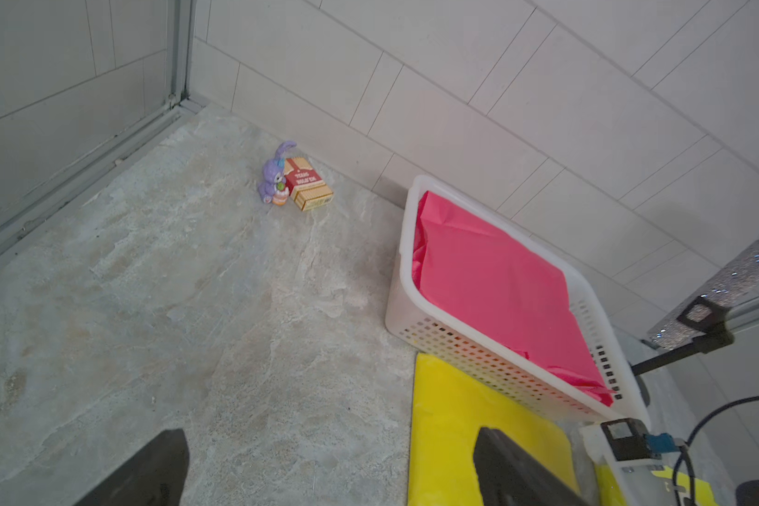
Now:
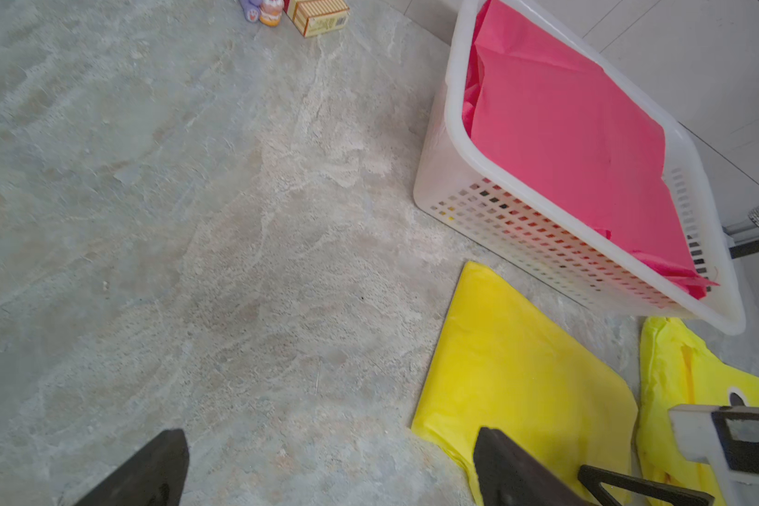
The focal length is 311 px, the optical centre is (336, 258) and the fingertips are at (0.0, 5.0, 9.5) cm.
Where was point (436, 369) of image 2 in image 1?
[415, 453]
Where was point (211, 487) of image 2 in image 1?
out of view
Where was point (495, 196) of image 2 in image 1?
[442, 327]
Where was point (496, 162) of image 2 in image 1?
[438, 305]
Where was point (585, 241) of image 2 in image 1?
[509, 360]
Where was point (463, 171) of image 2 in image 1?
[417, 309]
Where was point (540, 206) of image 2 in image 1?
[472, 336]
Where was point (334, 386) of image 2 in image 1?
[328, 488]
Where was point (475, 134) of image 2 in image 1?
[423, 283]
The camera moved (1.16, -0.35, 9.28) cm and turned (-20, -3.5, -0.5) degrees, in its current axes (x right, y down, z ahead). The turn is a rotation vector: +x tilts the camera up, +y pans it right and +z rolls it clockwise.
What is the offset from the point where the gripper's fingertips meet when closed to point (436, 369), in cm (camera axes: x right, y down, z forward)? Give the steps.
In image 1: (415, 453)
Lens distortion: small, but non-square pixels can throw off triangulation
Estimated depth ≈ 26.6 cm
Right of the camera ≈ 8.6 cm
Down from the camera ≈ 8.9 cm
Offset = (right, down, depth) - fingertips = (8.6, 8.9, 26.6) - (0.0, 5.0, 9.5) = (8.6, 3.9, 17.1) cm
Between the fingers? no
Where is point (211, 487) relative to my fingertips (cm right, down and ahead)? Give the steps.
In image 1: out of view, so can't triangulate
Estimated depth ≈ 18.9 cm
Right of the camera ≈ -7.6 cm
Down from the camera ≈ 13.1 cm
Offset = (right, down, depth) - fingertips = (-7.6, 13.1, 18.9) - (0.0, 5.0, 9.5) = (-7.6, 8.1, 9.4) cm
Between the fingers? no
